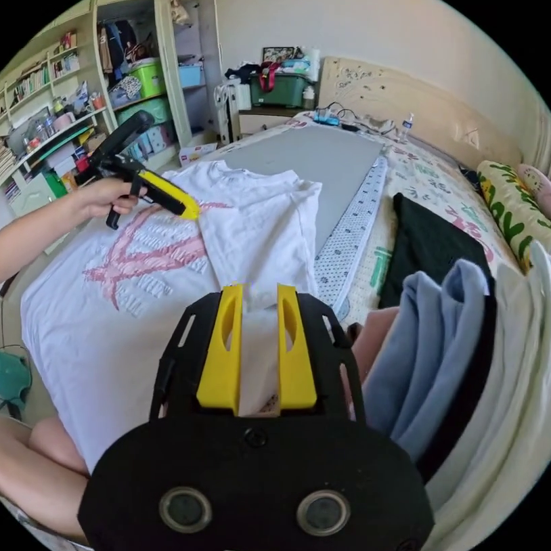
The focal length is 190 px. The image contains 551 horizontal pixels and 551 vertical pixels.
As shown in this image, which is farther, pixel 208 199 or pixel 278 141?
pixel 278 141

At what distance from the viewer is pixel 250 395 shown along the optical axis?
28.1 centimetres

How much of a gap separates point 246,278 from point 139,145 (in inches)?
115.63

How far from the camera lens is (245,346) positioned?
1.077 ft

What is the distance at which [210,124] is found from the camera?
11.277ft

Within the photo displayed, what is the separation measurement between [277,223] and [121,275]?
46.0 cm

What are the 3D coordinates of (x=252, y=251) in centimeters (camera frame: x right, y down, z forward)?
(-5.5, -5.9, 46.2)

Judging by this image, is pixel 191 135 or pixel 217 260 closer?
pixel 217 260

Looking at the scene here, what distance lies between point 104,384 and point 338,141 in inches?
72.65

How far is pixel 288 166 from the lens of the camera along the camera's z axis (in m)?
0.845

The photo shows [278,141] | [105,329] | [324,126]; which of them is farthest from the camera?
[324,126]

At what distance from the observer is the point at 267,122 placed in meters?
2.194

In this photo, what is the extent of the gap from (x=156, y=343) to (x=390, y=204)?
36.58 inches

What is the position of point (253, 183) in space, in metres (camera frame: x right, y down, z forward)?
(-0.080, -0.358, 0.692)

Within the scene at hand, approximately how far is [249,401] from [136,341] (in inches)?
10.39

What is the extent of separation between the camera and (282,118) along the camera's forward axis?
2075 mm

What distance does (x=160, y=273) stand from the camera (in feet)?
1.394

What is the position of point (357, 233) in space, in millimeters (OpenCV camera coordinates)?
(253, -130, 556)

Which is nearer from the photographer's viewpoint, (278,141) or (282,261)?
(282,261)

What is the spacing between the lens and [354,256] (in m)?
0.498

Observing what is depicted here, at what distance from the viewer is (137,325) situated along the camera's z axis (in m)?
0.339

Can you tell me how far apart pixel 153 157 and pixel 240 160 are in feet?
10.522

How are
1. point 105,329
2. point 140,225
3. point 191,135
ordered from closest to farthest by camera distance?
point 105,329 → point 140,225 → point 191,135
